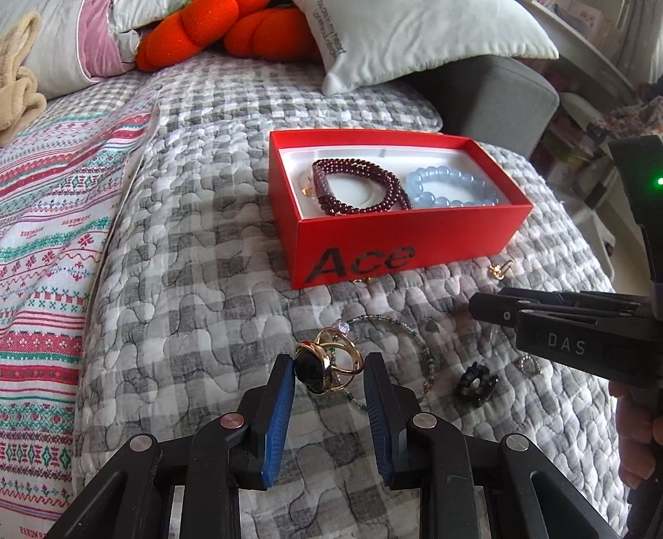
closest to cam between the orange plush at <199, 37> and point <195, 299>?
point <195, 299>
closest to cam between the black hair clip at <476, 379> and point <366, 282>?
black hair clip at <476, 379>
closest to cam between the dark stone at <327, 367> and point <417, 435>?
point <417, 435>
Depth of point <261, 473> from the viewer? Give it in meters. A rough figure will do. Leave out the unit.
0.06
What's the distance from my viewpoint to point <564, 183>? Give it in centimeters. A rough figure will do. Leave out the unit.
107
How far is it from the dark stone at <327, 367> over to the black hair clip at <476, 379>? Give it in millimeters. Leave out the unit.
95
